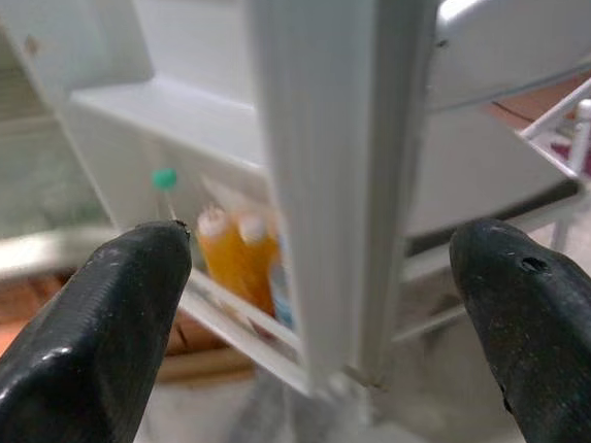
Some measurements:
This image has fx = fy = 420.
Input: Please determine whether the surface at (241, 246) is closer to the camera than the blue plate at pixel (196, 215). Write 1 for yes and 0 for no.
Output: Not in the image
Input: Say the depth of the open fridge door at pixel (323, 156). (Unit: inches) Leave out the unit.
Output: 10.6
